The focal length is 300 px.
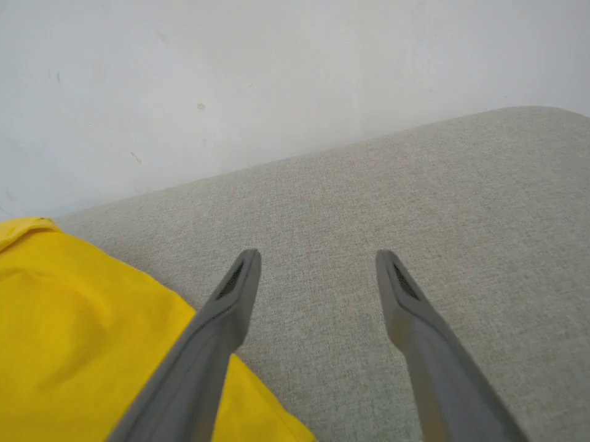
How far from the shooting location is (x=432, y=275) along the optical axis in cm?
17.3

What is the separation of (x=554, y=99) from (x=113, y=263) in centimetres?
58.5

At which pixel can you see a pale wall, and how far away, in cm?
(172,73), 38.2 cm

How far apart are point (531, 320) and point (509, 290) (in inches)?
0.74

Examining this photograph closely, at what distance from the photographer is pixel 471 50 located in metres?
0.370

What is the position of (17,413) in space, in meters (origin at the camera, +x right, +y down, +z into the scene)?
(-0.130, 0.090, 0.143)

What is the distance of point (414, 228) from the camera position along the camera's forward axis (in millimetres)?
204

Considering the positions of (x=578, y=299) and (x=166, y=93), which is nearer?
(x=578, y=299)

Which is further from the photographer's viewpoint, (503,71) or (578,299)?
(503,71)

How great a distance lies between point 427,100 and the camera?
0.416 m

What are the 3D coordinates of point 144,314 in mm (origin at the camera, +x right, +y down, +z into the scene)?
(-87, 54, 180)

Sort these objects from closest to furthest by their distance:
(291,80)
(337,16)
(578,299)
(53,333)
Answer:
(578,299) < (53,333) < (337,16) < (291,80)

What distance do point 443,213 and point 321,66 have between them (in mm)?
266

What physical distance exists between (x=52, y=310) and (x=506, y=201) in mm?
296

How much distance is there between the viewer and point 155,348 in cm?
16.6

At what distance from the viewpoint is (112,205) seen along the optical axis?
0.363m

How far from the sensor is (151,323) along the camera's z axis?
0.177 metres

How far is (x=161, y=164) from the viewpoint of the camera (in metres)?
0.470
